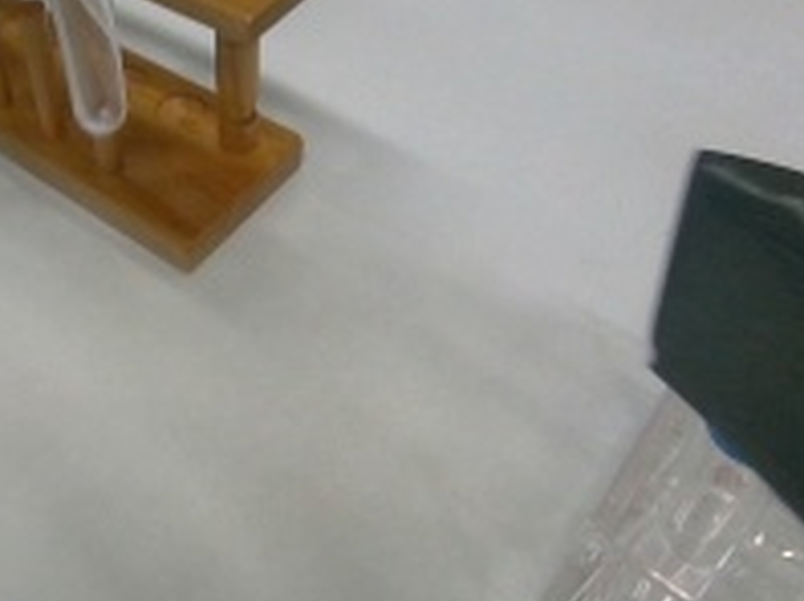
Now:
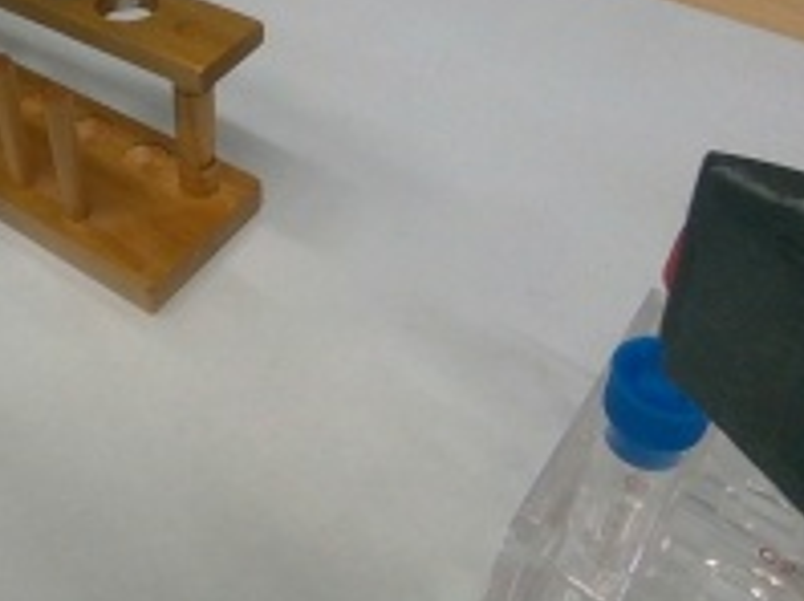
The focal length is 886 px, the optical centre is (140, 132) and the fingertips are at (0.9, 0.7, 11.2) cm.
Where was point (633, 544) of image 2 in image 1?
[725, 539]
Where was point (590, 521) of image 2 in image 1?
[675, 513]
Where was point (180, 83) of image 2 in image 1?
[224, 32]
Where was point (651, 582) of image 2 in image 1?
[737, 577]
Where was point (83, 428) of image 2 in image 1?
[117, 391]
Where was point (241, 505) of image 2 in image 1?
[282, 475]
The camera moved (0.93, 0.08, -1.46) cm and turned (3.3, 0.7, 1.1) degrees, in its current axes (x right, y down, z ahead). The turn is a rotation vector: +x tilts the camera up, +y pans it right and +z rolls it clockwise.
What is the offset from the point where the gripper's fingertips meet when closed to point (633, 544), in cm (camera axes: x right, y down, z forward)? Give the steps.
Match in image 1: (725, 539)
Lens distortion: small
Without the rotation = (725, 539) rotated by (-3.3, -0.7, -1.1) degrees = (734, 587)
Parallax in x = 734 - 633 = 101 px
Pixels from centre = 734 - 140 = 594 px
Depth = (focal length × move right - pixels from centre × move ahead) / parallax = (886 × 0.93 - 594 × (-1.46)) / 101 = (823.98 - (-867.24)) / 101 = 1691.22 / 101 = 16.7 cm
Right of the camera = (x - centre x) × depth / focal length = (633 - 140) × 16.7 / 886 = 9.3 cm
Down from the camera = (y - centre y) × depth / focal length = (544 - 132) × 16.7 / 886 = 7.8 cm
Offset = (right, down, depth) - fingertips = (9.3, 7.8, 16.7) - (0.9, 0.7, 11.2) = (8.4, 7.1, 5.5) cm
Between the fingers? no
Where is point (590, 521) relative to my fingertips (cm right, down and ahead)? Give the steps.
Match in image 1: (675, 513)
Lens distortion: small
Without the rotation = (675, 513) rotated by (-3.3, -0.7, -1.1) degrees = (682, 561)
Parallax in x = 682 - 590 = 92 px
Pixels from centre = 682 - 140 = 542 px
Depth = (focal length × move right - pixels from centre × move ahead) / parallax = (886 × 0.93 - 542 × (-1.46)) / 92 = (823.98 - (-791.32)) / 92 = 1615.3 / 92 = 17.6 cm
Right of the camera = (x - centre x) × depth / focal length = (590 - 140) × 17.6 / 886 = 8.9 cm
Down from the camera = (y - centre y) × depth / focal length = (521 - 132) × 17.6 / 886 = 7.7 cm
Offset = (right, down, depth) - fingertips = (8.9, 7.7, 17.6) - (0.9, 0.7, 11.2) = (8.0, 7.0, 6.4) cm
Between the fingers? no
